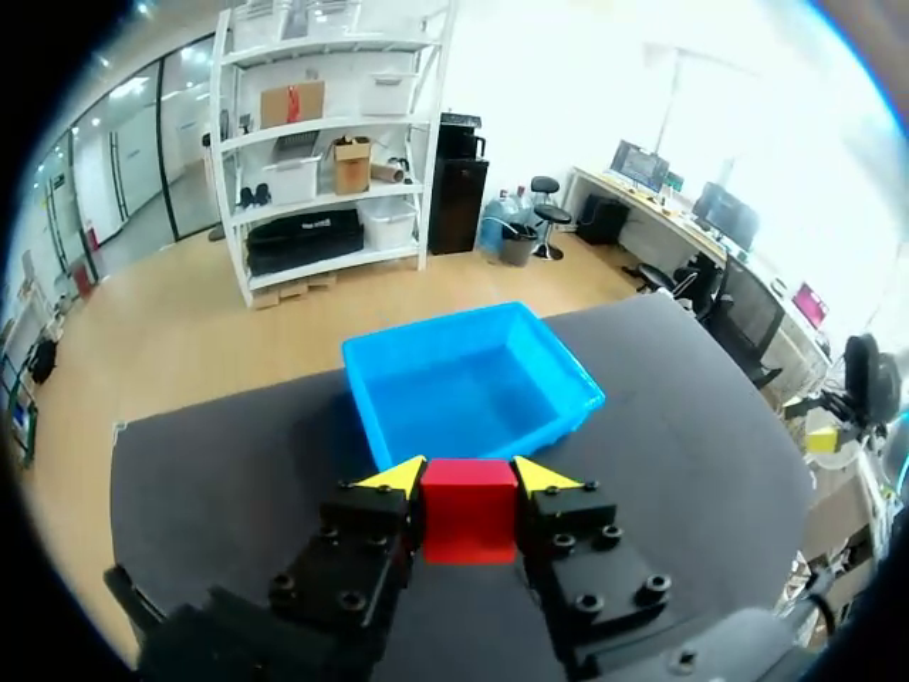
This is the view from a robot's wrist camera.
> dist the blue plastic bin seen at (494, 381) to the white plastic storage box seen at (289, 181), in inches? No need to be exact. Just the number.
54
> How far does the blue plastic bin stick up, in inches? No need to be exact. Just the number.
3
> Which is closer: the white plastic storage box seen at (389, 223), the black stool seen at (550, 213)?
white plastic storage box
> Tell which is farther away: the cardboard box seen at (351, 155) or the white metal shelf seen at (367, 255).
white metal shelf
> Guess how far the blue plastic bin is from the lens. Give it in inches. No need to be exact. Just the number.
14
